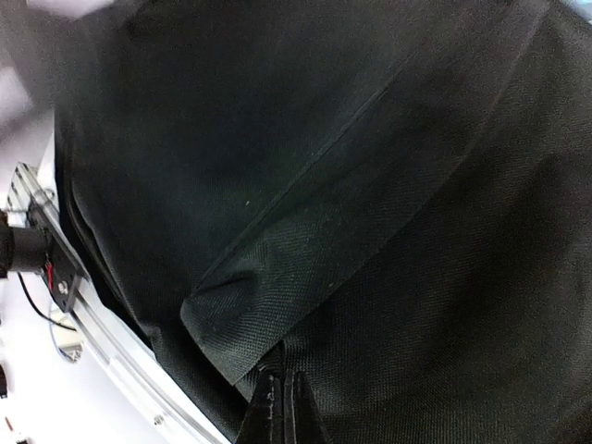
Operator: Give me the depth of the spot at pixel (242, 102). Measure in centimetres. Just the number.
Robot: 16.6
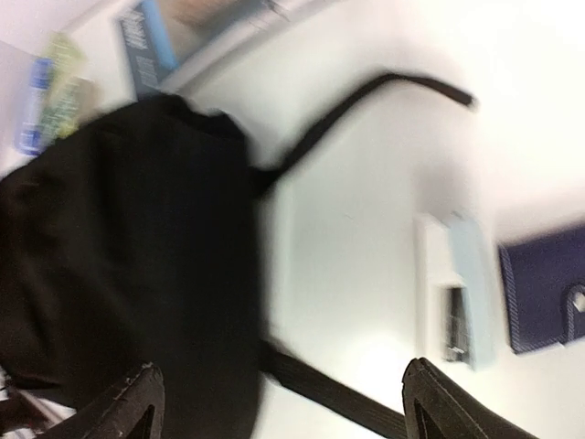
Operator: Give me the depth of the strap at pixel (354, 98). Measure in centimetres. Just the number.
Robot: 22.1
